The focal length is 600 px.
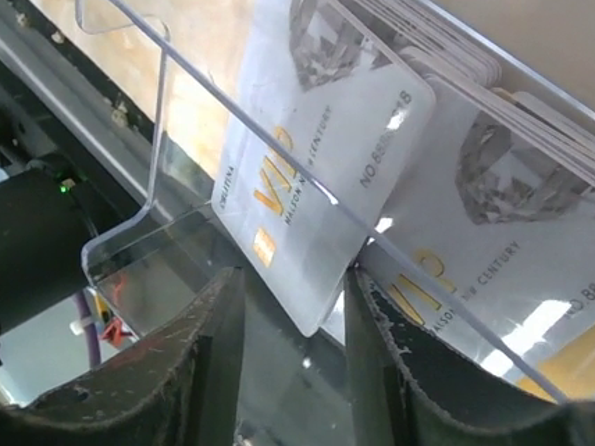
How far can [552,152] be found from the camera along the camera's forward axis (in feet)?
0.349

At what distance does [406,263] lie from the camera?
0.134 meters

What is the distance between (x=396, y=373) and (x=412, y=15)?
7.7 centimetres

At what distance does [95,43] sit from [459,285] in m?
0.176

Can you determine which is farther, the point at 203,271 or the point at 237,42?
the point at 203,271

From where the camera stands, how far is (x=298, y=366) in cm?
23.7

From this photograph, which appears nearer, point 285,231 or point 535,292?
point 535,292

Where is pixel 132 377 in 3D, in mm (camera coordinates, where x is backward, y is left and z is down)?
(-82, 22, 20)

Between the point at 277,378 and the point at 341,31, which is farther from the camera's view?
the point at 277,378

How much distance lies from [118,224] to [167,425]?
0.750ft

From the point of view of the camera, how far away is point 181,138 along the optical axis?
8.76 inches

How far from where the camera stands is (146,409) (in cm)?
6.6

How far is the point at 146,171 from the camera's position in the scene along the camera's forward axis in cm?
26.7

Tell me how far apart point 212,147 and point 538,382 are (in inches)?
5.17

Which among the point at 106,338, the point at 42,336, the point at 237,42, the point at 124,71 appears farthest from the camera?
the point at 42,336

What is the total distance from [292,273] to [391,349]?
0.245 ft

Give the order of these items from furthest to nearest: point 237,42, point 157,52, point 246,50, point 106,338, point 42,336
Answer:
point 42,336 → point 106,338 → point 157,52 → point 237,42 → point 246,50

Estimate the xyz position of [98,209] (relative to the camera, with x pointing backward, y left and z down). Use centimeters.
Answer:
(-27.9, 9.2, -0.7)

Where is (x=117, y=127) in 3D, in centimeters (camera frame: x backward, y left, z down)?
(-27.7, 8.3, -4.4)

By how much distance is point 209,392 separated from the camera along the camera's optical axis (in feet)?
0.278

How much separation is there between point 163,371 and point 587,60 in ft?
0.305

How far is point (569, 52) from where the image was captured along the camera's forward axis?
0.112m

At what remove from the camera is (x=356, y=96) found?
124 mm
